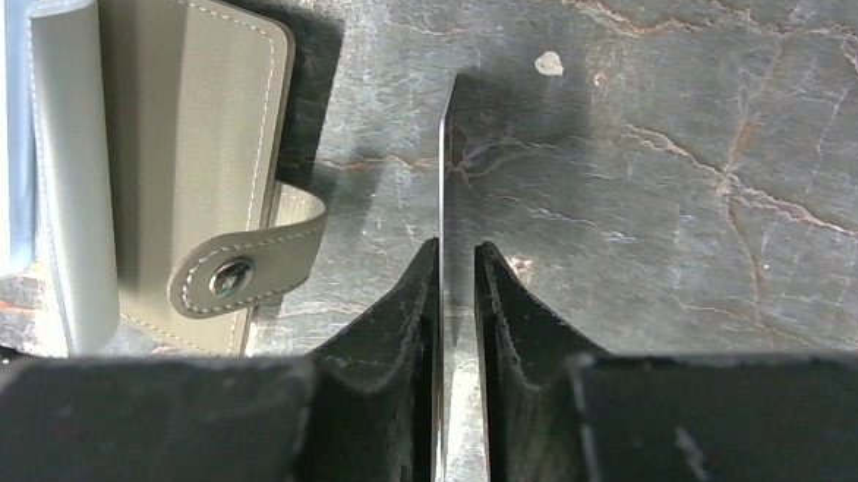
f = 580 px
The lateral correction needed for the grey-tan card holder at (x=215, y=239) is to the left.
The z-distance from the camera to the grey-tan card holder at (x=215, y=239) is 11.7 cm.
